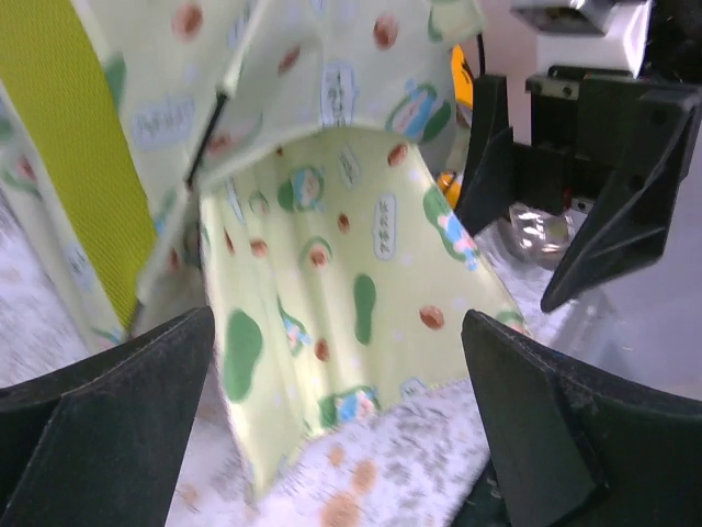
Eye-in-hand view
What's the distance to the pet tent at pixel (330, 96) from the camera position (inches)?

Approx. 10.0 in

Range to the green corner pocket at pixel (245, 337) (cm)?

Approx. 25.5 cm

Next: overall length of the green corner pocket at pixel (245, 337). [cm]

Approx. 5.2 cm

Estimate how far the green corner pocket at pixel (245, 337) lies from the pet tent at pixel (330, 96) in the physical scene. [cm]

Approx. 15.2 cm

